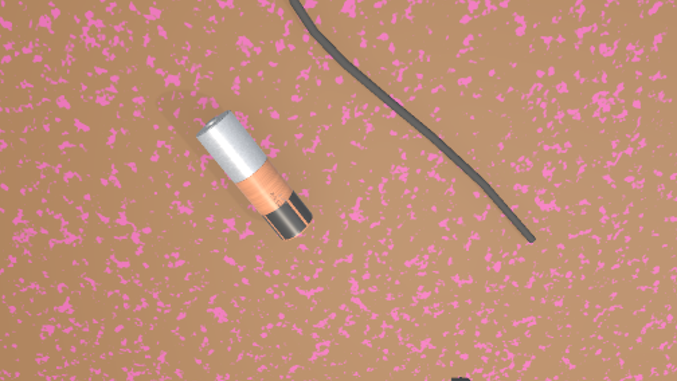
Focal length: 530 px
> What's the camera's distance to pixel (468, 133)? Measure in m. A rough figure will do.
roughly 0.28m
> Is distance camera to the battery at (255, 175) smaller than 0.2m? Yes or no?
no
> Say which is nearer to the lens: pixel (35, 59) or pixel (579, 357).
pixel (35, 59)
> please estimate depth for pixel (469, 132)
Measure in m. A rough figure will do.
roughly 0.28m
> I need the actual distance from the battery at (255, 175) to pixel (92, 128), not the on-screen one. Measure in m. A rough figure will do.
roughly 0.09m
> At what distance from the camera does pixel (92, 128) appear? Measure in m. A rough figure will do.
roughly 0.26m
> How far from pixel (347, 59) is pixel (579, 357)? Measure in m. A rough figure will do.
roughly 0.24m
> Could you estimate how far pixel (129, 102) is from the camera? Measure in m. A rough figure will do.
roughly 0.26m
